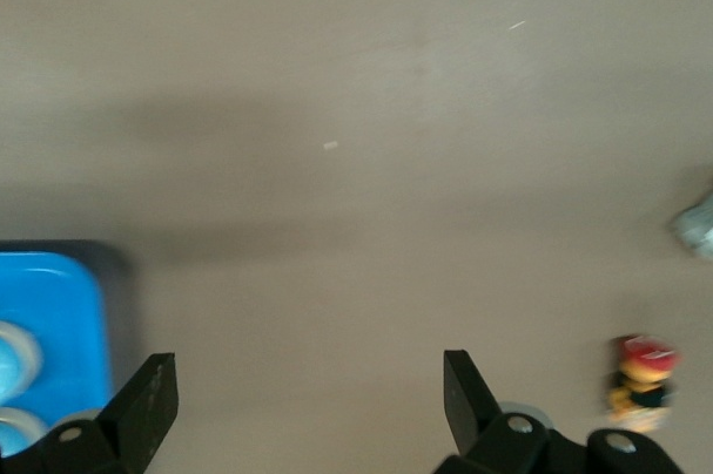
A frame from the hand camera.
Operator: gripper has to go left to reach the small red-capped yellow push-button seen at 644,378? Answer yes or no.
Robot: no
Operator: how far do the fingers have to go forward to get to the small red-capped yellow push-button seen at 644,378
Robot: 20.1 centimeters
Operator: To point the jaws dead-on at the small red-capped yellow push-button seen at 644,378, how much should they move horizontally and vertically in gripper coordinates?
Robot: 27.0 centimeters right; 12.0 centimeters down
